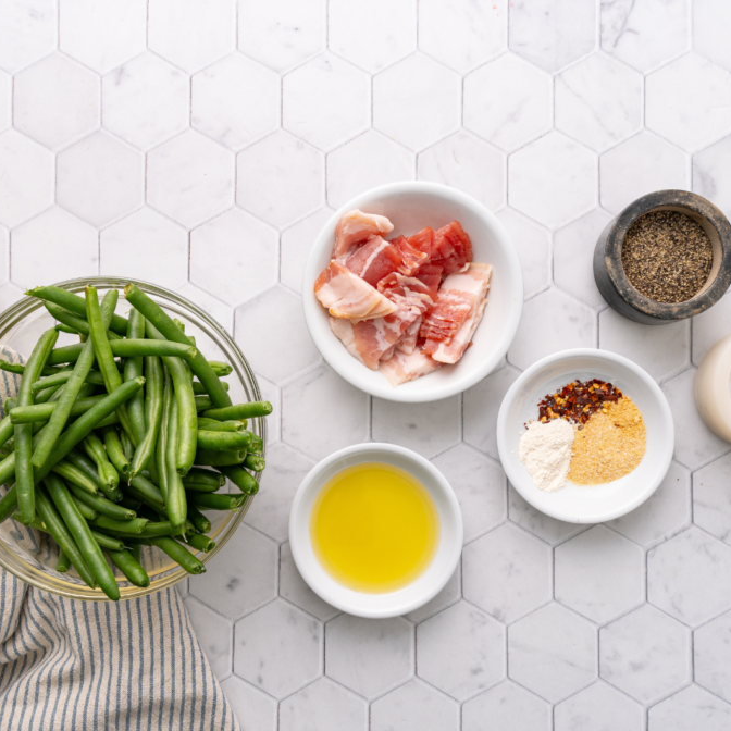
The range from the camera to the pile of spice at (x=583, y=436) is 67.2 cm.
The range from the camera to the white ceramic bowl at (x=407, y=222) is 66.1 cm.
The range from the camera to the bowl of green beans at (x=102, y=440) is 55.6 cm.
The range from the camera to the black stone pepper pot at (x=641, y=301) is 63.9 cm.
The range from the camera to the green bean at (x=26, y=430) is 53.6 cm.
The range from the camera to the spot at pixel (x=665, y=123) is 69.2 cm.
